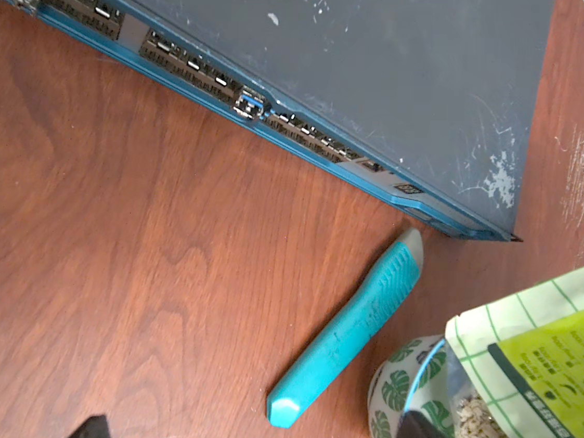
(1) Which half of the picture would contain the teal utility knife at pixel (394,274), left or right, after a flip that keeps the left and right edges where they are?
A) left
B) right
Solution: B
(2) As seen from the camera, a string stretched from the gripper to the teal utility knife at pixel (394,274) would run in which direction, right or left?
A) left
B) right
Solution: B
